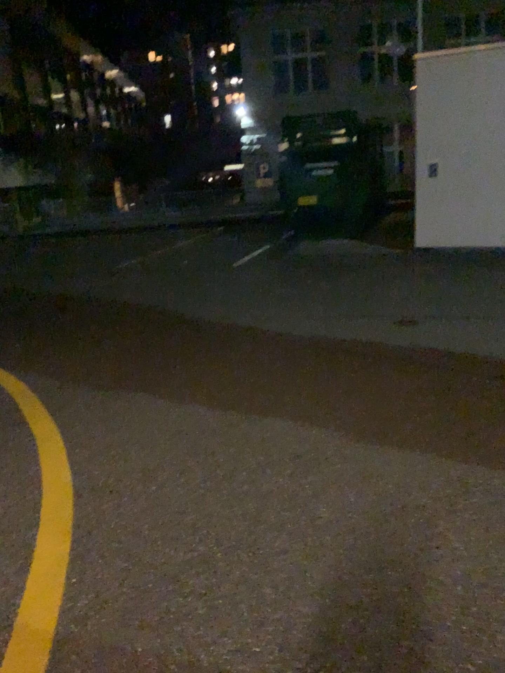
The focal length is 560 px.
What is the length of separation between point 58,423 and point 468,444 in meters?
2.70

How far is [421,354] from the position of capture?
486cm

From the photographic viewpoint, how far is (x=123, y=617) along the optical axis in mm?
2043

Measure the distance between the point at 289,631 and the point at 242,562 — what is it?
1.37 ft

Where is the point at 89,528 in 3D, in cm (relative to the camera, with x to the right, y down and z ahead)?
(-76, 93, 262)

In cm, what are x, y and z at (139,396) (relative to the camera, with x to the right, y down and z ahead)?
(-86, 52, 431)

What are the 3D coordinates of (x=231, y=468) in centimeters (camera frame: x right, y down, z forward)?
(-11, 77, 312)

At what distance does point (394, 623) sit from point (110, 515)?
1.42 meters

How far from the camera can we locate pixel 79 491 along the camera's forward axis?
2971mm

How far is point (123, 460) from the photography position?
3299 mm

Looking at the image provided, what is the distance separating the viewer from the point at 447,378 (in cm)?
427

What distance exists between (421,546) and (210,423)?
5.69 ft

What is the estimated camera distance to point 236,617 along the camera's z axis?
201 cm

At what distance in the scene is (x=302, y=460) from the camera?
10.4 ft

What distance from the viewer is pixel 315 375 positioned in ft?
14.9

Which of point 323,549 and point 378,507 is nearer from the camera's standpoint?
point 323,549

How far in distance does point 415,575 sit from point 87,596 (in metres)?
1.27

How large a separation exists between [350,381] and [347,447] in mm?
1143

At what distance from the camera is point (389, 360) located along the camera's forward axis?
4.81m
